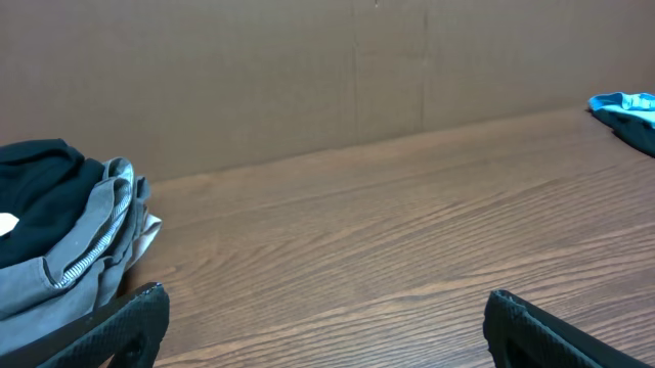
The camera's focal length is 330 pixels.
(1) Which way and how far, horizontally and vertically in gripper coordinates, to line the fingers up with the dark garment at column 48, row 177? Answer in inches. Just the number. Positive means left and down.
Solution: (+11.3, +2.8)
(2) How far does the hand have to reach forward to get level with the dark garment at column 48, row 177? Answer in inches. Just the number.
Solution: 9.3
